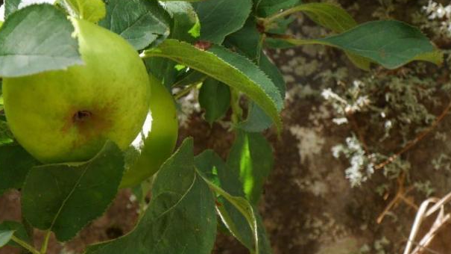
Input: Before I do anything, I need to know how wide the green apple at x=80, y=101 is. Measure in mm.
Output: 65 mm
